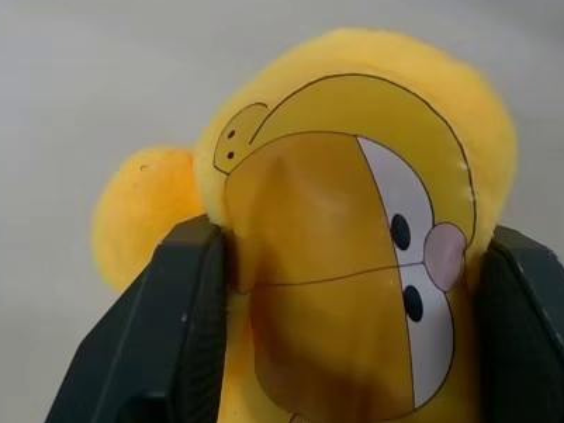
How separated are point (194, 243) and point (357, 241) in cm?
2.5

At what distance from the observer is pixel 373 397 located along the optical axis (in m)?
0.08

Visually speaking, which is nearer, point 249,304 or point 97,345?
point 97,345

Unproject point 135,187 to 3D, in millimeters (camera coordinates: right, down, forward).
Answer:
(-29, -5, 111)

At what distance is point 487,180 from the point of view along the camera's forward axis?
81 mm

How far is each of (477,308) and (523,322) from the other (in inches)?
0.58

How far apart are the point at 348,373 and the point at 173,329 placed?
0.098 ft

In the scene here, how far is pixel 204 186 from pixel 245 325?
0.03 metres

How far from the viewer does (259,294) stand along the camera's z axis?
3.57 inches

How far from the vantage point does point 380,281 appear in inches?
3.17

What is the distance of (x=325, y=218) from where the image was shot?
8.3 cm

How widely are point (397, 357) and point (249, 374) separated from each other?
2.7 centimetres

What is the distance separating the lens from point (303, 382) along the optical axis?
8.7cm

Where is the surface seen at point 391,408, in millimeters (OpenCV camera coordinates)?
(16, 29, 80)

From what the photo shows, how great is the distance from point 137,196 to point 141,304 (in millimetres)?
44

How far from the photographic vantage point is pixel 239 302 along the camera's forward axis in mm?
94

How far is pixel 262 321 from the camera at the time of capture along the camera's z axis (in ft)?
0.30

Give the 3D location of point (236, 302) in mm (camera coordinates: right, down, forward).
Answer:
(-8, 15, 94)

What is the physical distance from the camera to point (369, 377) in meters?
0.08
